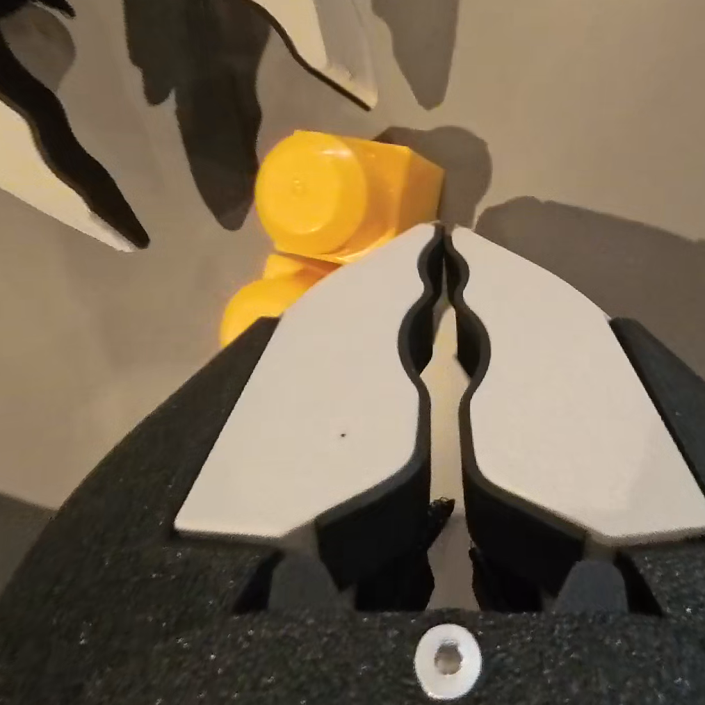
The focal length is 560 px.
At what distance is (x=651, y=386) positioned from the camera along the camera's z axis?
0.076 meters

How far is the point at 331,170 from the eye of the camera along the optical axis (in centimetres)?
11.7

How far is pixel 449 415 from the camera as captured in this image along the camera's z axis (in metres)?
0.177

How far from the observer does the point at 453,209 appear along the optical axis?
6.46 inches

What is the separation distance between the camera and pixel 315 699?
0.052 meters

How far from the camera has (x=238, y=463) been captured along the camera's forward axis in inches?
3.02

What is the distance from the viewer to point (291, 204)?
0.121 meters

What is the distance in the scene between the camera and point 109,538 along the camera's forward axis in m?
0.071
